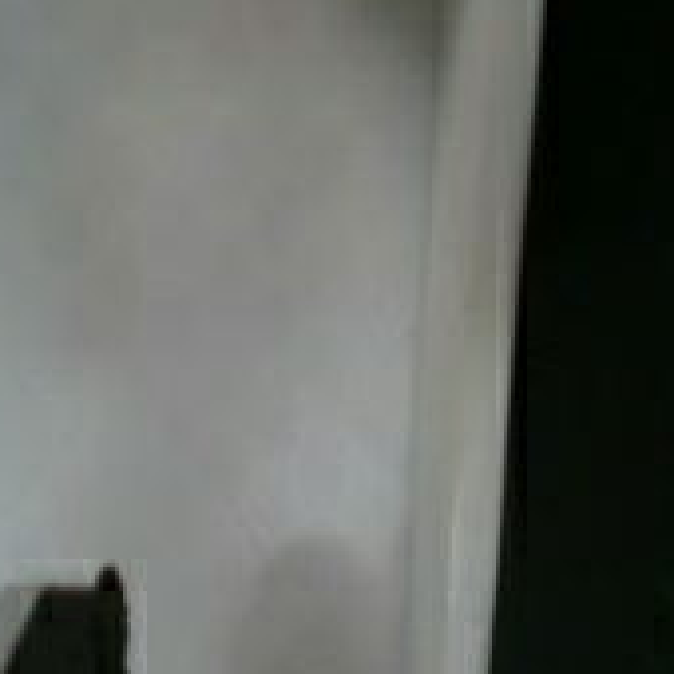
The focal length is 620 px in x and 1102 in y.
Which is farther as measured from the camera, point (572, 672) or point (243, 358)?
point (572, 672)

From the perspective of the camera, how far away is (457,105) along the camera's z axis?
0.326 feet

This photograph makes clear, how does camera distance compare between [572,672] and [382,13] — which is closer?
[382,13]

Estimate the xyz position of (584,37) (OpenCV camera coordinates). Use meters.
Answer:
(0.041, -0.028, 0.103)

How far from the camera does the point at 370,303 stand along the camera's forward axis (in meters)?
0.11

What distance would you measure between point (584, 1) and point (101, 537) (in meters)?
0.10

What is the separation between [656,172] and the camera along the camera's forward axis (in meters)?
0.11

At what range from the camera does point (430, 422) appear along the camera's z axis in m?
0.11

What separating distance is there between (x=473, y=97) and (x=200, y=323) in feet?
0.16

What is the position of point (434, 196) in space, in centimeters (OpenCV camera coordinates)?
(1.6, -1.3, 10.4)

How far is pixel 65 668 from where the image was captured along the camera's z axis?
7.2cm

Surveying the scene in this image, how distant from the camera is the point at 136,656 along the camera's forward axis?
4.64 inches

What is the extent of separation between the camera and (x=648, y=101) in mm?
106

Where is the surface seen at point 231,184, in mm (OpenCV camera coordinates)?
(-17, -14, 102)

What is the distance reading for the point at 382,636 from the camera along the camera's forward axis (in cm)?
12.0

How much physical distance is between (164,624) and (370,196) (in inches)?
2.30

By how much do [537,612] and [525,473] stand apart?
18 mm

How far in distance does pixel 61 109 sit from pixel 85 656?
0.162 ft

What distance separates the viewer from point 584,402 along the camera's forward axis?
11.8 centimetres

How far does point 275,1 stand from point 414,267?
0.110ft

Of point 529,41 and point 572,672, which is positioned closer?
point 529,41
